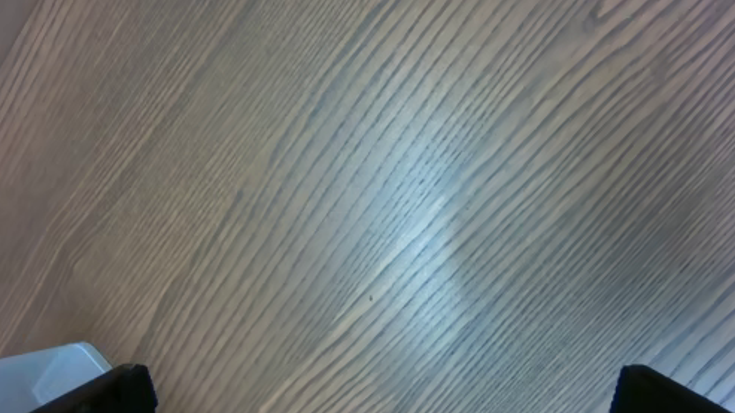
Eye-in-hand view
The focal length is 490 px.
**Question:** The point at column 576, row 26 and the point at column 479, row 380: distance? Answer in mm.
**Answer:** My estimate is 242 millimetres.

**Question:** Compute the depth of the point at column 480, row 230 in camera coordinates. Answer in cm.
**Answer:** Its depth is about 32.5 centimetres.

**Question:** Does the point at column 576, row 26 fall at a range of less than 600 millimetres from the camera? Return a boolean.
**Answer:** True

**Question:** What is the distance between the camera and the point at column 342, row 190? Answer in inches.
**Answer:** The camera is 13.8 inches from the point at column 342, row 190.

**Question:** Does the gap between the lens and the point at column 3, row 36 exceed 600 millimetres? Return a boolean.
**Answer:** False

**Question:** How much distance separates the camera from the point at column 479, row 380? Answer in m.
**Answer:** Around 0.326 metres.

